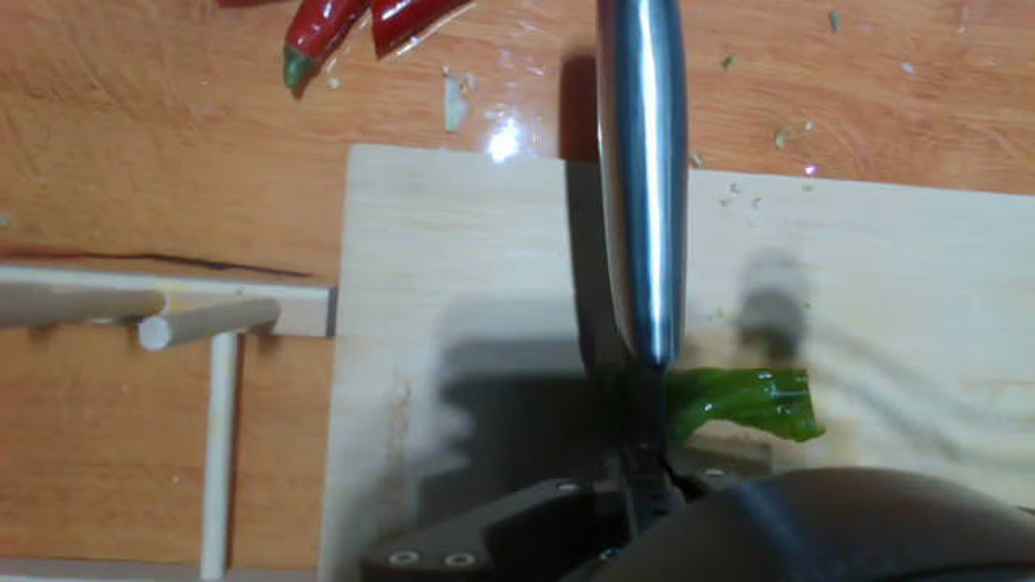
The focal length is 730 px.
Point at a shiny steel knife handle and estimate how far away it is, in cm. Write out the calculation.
Location: (641, 75)
Edge pixels: (603, 185), (685, 181)
Apparent size = √((685 − 603)² + (185 − 181)²) = 82 px
Actual size ≈ 1.9 cm
Depth = focal length × actual size / apparent size = 730 × 1.9 / 82 = 16.9 cm
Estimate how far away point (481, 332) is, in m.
0.28
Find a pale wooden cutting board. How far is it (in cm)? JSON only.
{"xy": [882, 269], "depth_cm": 28.8}
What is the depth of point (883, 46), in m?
0.30
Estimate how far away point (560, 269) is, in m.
0.28
